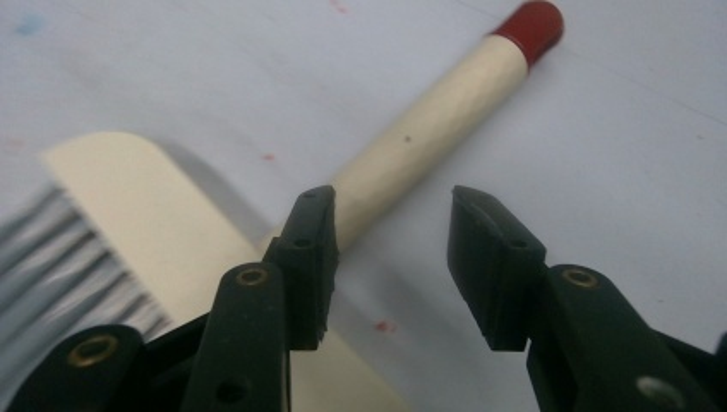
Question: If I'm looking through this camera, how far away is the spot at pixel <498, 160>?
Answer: 5.8 inches

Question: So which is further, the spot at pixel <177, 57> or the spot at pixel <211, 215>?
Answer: the spot at pixel <177, 57>

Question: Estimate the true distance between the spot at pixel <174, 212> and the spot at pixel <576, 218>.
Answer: 5.6 inches

